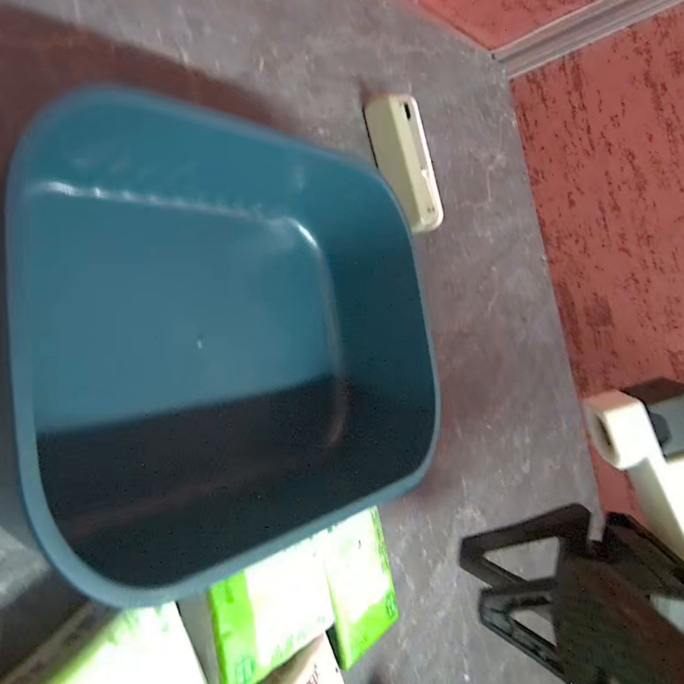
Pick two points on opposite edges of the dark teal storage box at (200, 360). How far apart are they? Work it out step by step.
Actual size: about 16.6 cm
Edge pixels: (179, 104), (218, 580)
Apparent size = sqrt((218 - 179)^2 + (580 - 104)^2) = 478 px
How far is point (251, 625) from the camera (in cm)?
25.3
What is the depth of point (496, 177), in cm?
66.2
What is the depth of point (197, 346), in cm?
29.4
